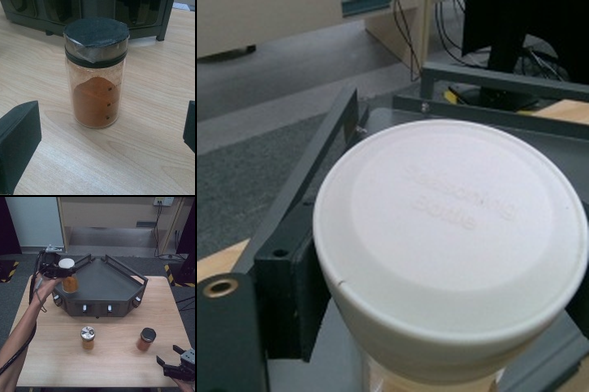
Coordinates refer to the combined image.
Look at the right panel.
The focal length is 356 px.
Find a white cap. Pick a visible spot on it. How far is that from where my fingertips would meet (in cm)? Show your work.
Where the fingertips would meet: pixel (431, 220), depth ~ 11.4 cm
White cap: pixel (451, 237), depth ~ 6.5 cm
Ahead = object depth - fingertip depth = 6.5 - 11.4 = -4.9 cm
Right of the fingertips ~ -0.1 cm
Down from the fingertips ~ 0.0 cm
Total distance = sqrt(ahead**2 + right**2 + down**2) = sqrt((-4.9)**2 + (-0.1)**2 + 0.0**2) = 4.9 cm
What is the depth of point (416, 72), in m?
1.943
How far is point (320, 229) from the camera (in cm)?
6.7
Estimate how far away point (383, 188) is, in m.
0.072
